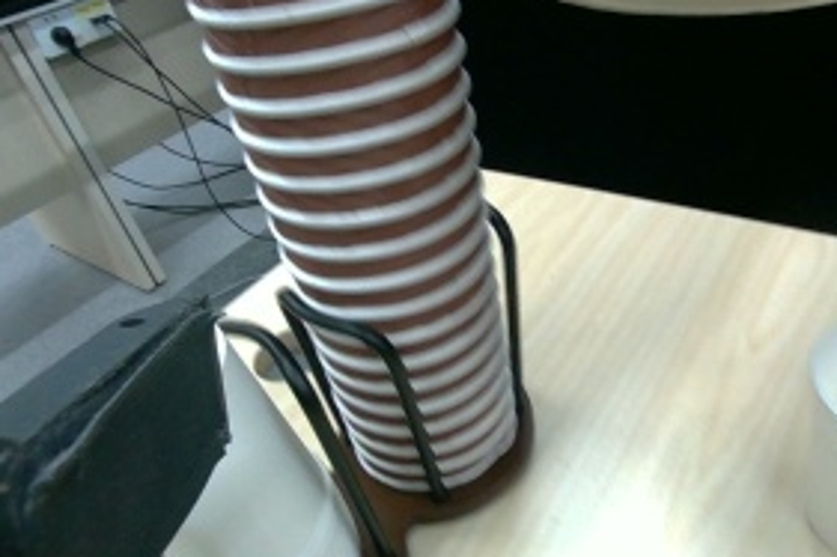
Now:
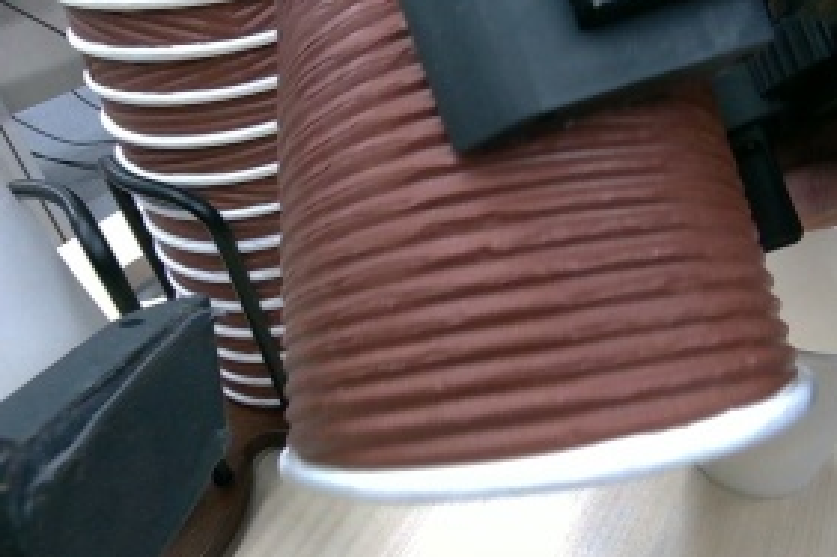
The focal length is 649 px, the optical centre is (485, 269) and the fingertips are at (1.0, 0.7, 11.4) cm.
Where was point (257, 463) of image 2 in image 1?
[410, 541]
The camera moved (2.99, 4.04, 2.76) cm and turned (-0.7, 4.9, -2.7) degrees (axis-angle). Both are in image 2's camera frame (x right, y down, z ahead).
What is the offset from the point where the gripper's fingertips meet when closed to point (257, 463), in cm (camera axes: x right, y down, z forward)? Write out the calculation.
Match in image 1: (410, 541)
Lens distortion: small
With the camera's turn undone = (410, 541) rotated by (0.7, -4.9, 2.7) degrees = (341, 530)
Shift in x = 341 - 257 = 84 px
Pixels from centre = 341 - 485 = -144 px
Depth = (focal length · move right - pixels from centre · move ahead) / shift = (649 · 2.99 - (-144) · 2.76) / 84 = (1940.51 - (-397.44)) / 84 = 2337.95 / 84 = 27.8 cm
Right of the camera = (x - centre x) · depth / focal length = (257 - 485) · 27.8 / 649 = -9.8 cm
Down from the camera = (y - centre y) · depth / focal length = (463 - 269) · 27.8 / 649 = 8.3 cm
From the fingertips = (right, down, depth) - fingertips = (-9.8, 8.3, 27.8) - (1.0, 0.7, 11.4) = (-10.8, 7.6, 16.4) cm
Between the fingers? no
